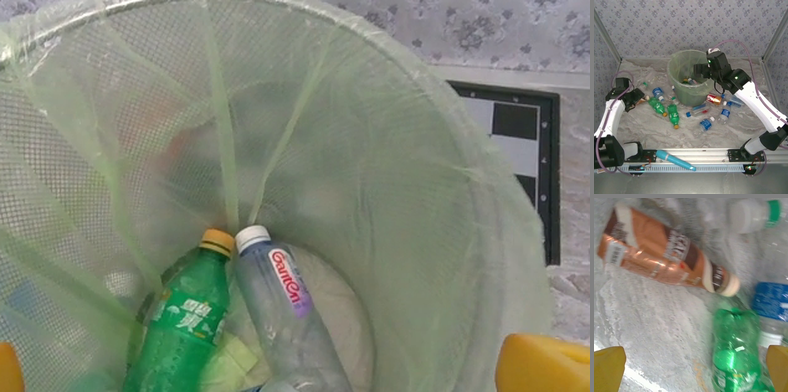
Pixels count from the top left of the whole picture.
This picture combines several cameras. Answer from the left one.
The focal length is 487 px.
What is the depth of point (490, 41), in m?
0.54
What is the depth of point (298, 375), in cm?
31.9
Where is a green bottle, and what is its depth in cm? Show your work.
Location: (181, 334)
Edges: (150, 319), (215, 341)
Apparent span = √((215 - 150)² + (341 - 319)²) = 69 px
Actual span ≈ 5.7 cm
Depth = focal length × actual span / apparent span = 487 × 5.7 / 69 = 40.2 cm
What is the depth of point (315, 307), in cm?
43.5
